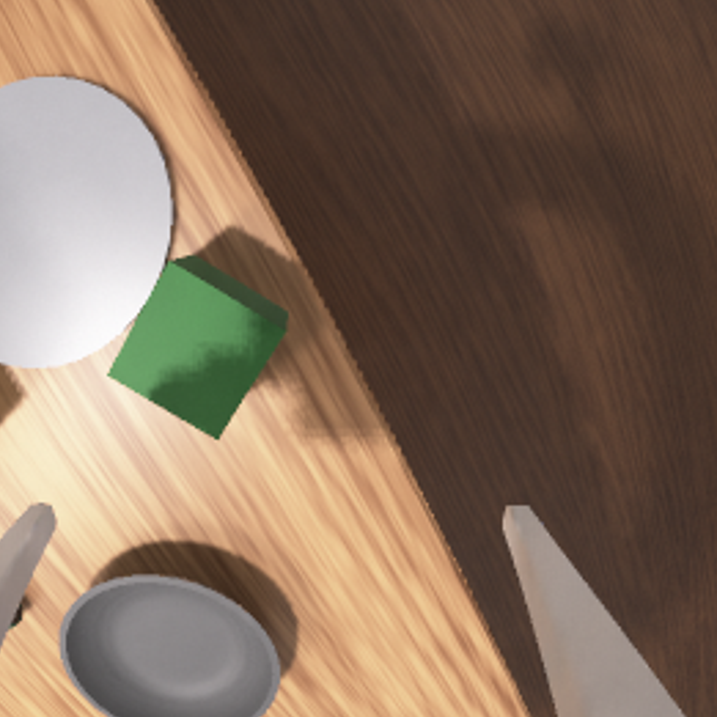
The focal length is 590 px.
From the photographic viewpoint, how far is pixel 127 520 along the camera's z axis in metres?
0.195

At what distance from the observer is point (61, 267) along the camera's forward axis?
0.556 feet

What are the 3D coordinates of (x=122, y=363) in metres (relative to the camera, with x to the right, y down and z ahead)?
(-0.063, 0.000, 0.147)

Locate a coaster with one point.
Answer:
(42, 221)

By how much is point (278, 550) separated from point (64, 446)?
8.7 cm

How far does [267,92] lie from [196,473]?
0.669 meters

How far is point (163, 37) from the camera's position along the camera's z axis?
161 millimetres

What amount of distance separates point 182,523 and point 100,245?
101 millimetres

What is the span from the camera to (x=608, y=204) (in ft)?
2.640

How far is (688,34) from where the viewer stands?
752mm

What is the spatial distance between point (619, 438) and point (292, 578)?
823 mm

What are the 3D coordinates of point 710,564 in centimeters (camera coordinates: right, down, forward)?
(71.7, 38.8, 98.2)

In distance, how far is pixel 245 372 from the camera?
0.151 m

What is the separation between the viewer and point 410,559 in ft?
0.686

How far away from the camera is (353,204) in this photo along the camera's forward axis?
773 millimetres

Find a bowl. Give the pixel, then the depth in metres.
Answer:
[168,657], 0.205 metres

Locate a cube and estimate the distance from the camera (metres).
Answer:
[199, 344], 0.148 metres
